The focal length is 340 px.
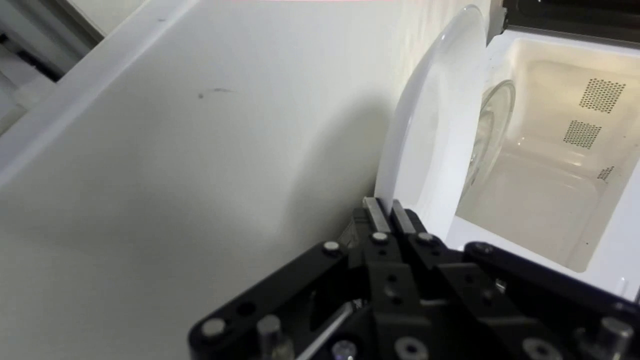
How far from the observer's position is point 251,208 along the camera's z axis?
0.857 feet

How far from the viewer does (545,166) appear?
629 mm

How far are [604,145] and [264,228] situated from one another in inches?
22.14

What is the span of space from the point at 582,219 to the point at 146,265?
654 millimetres

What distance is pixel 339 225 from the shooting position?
38.9 centimetres

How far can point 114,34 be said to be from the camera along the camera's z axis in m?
0.169

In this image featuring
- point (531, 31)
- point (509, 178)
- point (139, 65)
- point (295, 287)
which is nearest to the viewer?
point (295, 287)

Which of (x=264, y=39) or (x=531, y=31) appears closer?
(x=264, y=39)

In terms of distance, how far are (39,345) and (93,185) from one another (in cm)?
9.1

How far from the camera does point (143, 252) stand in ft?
0.668

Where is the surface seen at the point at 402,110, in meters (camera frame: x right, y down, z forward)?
(0.046, -0.036, 0.179)

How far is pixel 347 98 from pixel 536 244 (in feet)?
1.589

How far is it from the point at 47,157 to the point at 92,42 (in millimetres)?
170

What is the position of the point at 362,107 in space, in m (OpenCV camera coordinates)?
(0.046, -0.069, 0.326)

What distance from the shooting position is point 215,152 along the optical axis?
215mm

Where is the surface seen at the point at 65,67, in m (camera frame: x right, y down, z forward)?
(-0.181, -0.081, 0.248)

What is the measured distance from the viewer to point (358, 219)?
153 mm

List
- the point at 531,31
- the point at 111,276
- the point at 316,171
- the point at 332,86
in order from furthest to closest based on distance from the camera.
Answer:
the point at 531,31
the point at 316,171
the point at 332,86
the point at 111,276

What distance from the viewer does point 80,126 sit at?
0.153 metres

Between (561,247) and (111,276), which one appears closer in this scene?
(111,276)

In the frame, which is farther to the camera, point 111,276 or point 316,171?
point 316,171

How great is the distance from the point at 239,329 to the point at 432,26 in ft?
1.234

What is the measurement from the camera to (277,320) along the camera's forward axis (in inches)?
3.41
